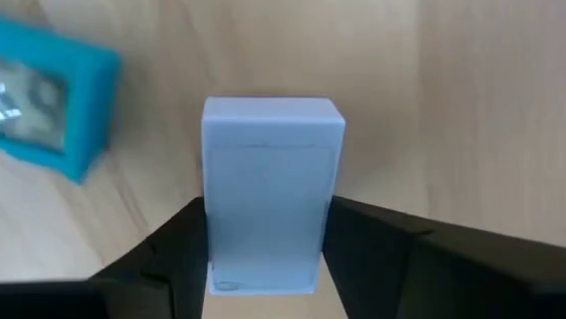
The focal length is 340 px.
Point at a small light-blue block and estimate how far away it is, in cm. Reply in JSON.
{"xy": [270, 192], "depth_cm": 8.8}
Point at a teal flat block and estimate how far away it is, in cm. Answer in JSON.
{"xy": [4, 85], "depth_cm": 8.3}
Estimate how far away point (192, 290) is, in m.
0.078
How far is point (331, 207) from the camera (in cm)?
9.1
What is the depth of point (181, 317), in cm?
6.8
